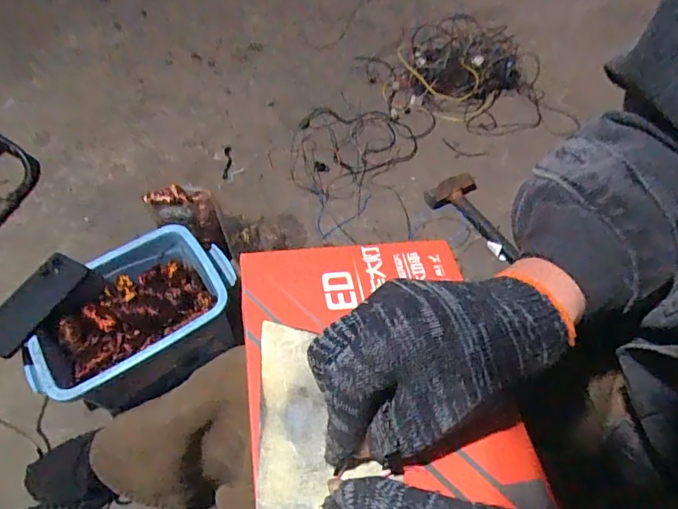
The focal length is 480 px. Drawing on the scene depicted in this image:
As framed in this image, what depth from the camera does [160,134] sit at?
40.83 inches

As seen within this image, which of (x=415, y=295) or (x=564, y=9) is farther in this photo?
(x=564, y=9)

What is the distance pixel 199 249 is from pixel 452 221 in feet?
1.533

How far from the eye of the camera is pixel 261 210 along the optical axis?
0.896 m

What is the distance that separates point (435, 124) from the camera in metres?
1.027

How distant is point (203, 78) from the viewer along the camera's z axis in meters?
1.154

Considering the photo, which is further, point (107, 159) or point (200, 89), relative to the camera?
point (200, 89)

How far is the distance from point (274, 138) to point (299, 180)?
132 millimetres

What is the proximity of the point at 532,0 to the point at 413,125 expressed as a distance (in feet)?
1.812

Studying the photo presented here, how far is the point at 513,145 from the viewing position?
0.993m

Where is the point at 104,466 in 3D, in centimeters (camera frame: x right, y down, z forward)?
(-27.5, 24.8, 55.7)

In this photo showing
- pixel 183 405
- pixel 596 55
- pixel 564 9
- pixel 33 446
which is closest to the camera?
pixel 183 405

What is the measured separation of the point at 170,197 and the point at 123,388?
11.84 inches

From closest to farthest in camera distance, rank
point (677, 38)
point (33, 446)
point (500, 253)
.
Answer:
point (677, 38)
point (33, 446)
point (500, 253)

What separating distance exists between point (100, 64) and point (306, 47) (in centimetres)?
49.6

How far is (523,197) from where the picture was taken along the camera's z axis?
333mm

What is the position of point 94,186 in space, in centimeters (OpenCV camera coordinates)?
(-48.9, -13.6, 95.0)

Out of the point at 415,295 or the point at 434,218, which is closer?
the point at 415,295

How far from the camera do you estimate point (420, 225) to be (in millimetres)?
891

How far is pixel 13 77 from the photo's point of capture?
3.386 ft

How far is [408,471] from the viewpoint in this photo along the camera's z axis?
24.7 centimetres

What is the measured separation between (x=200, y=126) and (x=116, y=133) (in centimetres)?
20.2

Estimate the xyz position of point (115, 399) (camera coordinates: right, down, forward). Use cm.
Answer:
(-33.1, 21.5, 70.3)
